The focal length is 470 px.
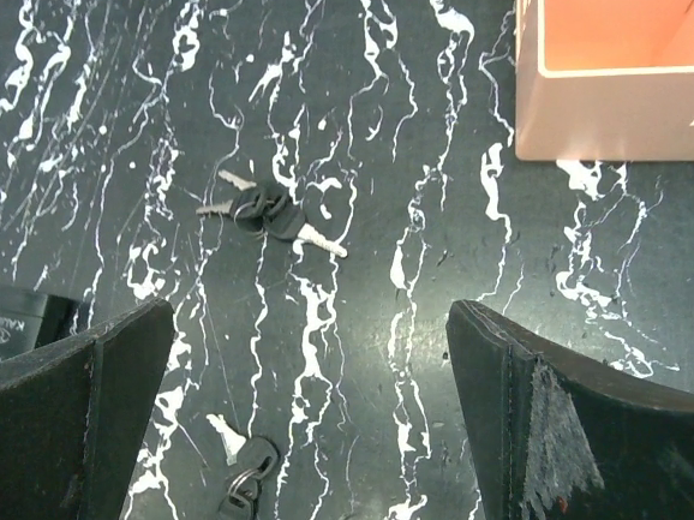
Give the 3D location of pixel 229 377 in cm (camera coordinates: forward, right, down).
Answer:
(30.6, -7.6, 7.6)

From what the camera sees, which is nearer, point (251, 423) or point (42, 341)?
point (251, 423)

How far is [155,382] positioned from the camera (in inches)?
5.15

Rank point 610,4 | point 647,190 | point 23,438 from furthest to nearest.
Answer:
point 647,190
point 610,4
point 23,438

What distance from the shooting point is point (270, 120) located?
0.351m

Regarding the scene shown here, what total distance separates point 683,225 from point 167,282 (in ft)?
1.082

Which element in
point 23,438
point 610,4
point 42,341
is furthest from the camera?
point 42,341

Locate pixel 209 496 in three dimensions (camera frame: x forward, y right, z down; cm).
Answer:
(28.9, -8.5, 14.6)

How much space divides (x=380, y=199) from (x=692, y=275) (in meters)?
0.185

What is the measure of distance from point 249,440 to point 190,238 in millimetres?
146

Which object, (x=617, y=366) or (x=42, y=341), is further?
(x=42, y=341)

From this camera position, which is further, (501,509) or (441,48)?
(441,48)

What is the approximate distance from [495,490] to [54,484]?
0.093m

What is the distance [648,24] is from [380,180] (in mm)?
174

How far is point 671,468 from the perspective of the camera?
5.8 centimetres

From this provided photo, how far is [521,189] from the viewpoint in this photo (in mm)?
300

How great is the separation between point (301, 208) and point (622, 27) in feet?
0.714

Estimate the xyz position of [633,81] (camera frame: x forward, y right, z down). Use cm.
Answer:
(21.9, 13.2, -8.3)

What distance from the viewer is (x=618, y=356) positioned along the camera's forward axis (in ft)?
0.867

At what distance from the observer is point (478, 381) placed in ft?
0.403

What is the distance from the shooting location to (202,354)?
12.35 inches

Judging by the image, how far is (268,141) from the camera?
34.7cm

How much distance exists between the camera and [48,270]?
0.356 m
